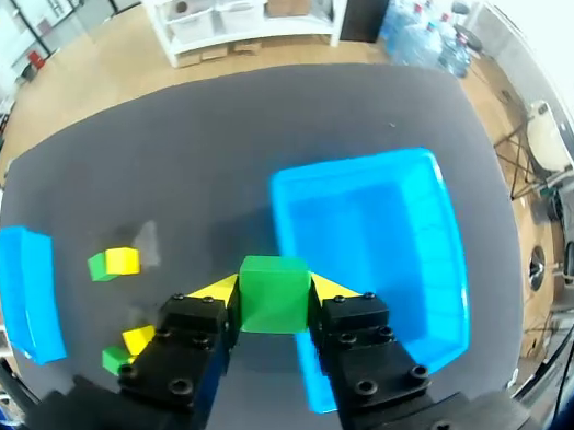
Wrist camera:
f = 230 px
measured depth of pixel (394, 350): 0.061 metres
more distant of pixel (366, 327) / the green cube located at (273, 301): The green cube located at (273, 301)
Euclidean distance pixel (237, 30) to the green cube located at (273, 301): 1.473 metres
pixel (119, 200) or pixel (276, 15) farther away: Pixel (276, 15)
